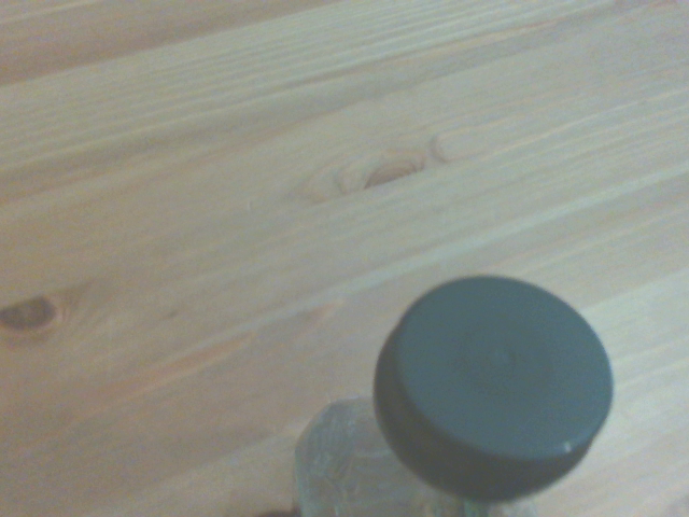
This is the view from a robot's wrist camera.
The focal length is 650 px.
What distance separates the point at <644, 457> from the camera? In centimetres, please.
Around 31.0 centimetres
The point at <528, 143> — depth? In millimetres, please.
Around 354 millimetres
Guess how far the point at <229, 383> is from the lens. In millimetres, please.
Around 297 millimetres
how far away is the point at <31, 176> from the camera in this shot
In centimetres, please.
Around 31.5 centimetres
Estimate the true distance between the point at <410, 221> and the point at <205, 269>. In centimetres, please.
Around 10.6 centimetres
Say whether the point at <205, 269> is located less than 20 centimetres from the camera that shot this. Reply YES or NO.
NO
